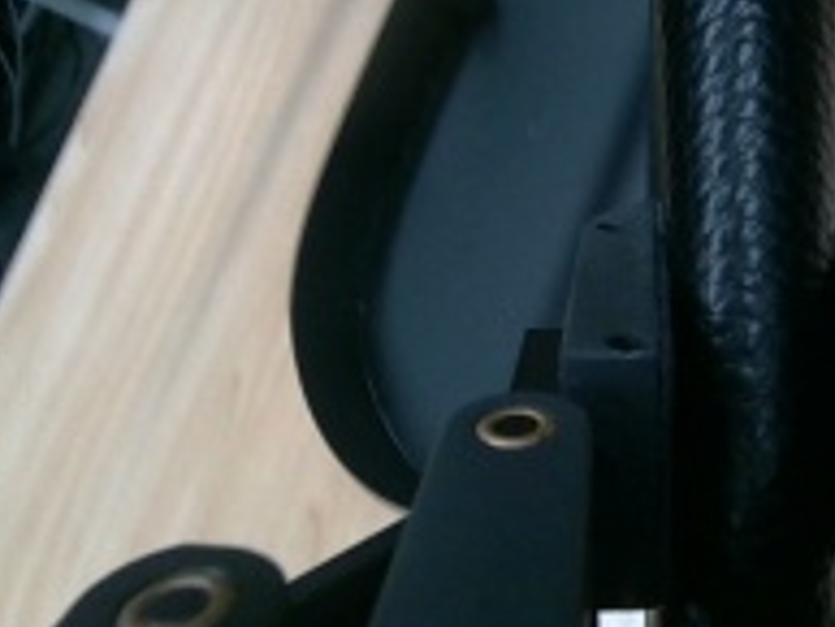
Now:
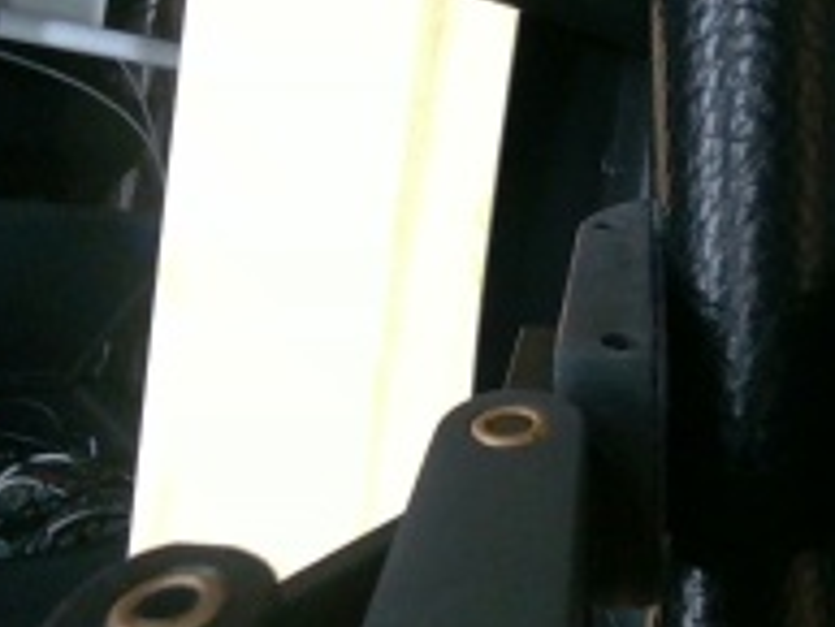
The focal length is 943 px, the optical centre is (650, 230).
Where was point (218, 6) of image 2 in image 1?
out of view
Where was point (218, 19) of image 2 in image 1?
out of view
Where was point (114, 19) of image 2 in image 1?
out of view
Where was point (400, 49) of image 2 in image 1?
out of view
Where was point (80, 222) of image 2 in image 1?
out of view
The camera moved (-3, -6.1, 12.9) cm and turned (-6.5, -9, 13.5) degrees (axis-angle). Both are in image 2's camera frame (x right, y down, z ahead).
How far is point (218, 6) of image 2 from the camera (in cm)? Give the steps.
Match in image 1: out of view, so can't triangulate
Estimated depth ≈ 31.7 cm
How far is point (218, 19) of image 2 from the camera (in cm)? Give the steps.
Match in image 1: out of view, so can't triangulate
Estimated depth ≈ 31.7 cm
